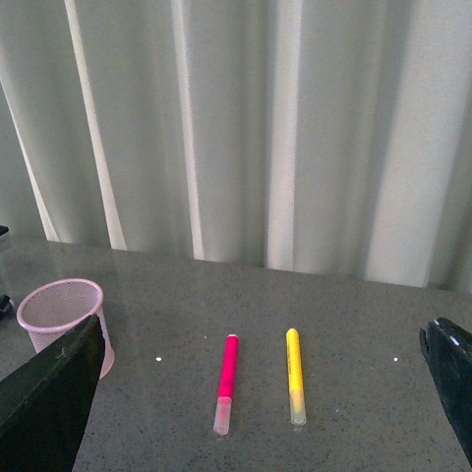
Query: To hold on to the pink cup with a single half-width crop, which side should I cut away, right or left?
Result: Right
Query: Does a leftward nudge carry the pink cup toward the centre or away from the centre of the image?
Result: Away from the centre
